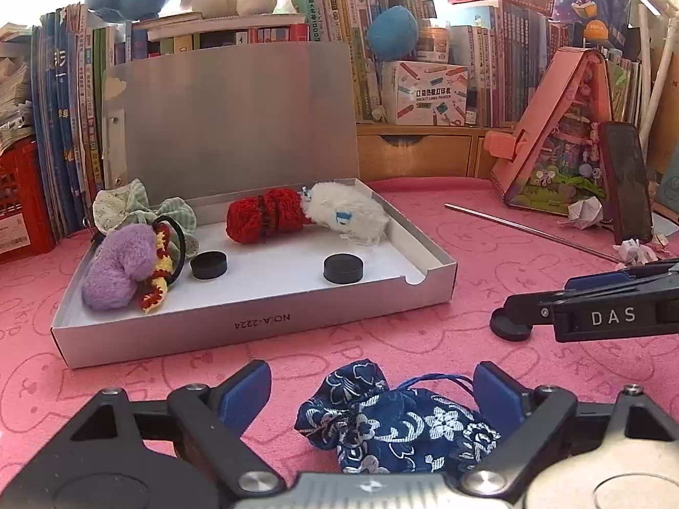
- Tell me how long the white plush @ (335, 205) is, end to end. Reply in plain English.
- Estimated 0.086m.
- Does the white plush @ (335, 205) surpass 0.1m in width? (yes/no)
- no
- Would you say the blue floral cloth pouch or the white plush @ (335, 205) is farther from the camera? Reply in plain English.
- It's the white plush.
